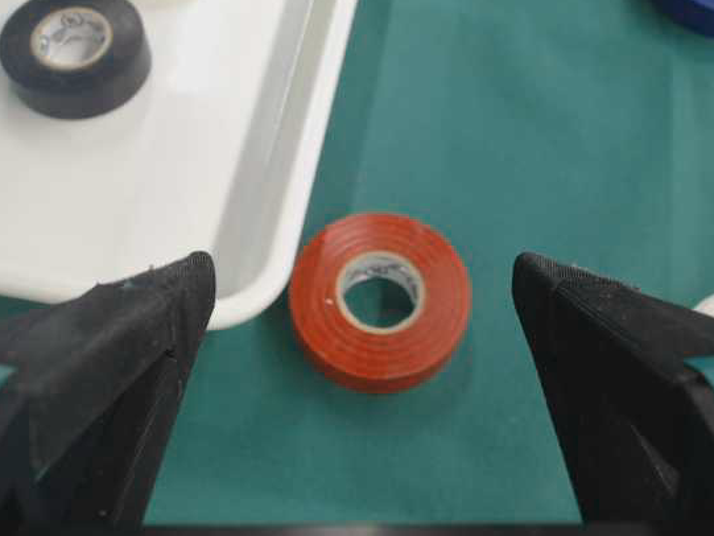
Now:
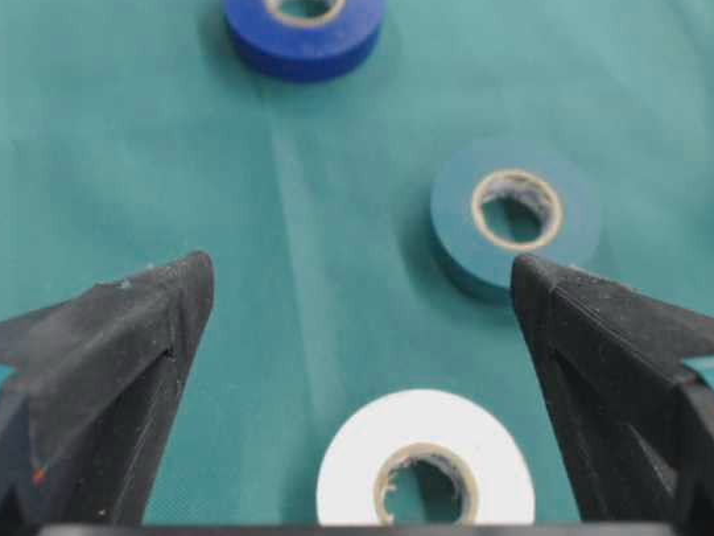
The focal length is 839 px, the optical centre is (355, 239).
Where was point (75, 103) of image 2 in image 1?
[511, 0]
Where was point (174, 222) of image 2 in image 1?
[578, 111]
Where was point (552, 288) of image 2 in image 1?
on the gripper
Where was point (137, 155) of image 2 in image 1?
[556, 52]
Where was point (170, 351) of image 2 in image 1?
on the gripper
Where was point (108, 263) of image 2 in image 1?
[519, 126]
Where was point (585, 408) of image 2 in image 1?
on the gripper
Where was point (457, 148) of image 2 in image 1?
out of view
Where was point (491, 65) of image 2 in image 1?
out of view
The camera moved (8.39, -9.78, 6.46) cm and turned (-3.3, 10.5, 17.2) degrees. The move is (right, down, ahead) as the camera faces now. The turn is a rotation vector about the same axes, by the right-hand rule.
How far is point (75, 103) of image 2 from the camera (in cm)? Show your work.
Match in image 1: (511, 0)
Lens distortion: small
With the camera's turn undone = (511, 0) rotated by (3.3, -10.5, -17.2) degrees = (274, -63)
Parallax in x = 274 - 75 = 199 px
Pixels from centre = 274 - 355 = -81 px
Depth = (focal length × move right - pixels from centre × move ahead) / parallax = (839 × 8.39 - (-81) × 6.46) / 199 = (7039.21 - (-523.26)) / 199 = 7562.47 / 199 = 38.0 cm
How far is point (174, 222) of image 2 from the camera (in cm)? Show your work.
Match in image 1: (578, 111)
Lens distortion: small
With the camera's turn undone = (578, 111) rotated by (3.3, -10.5, -17.2) degrees = (369, 29)
Parallax in x = 369 - 174 = 195 px
Pixels from centre = 369 - 355 = 14 px
Depth = (focal length × move right - pixels from centre × move ahead) / parallax = (839 × 8.39 - 14 × 6.46) / 195 = (7039.21 - 90.44) / 195 = 6948.77 / 195 = 35.6 cm
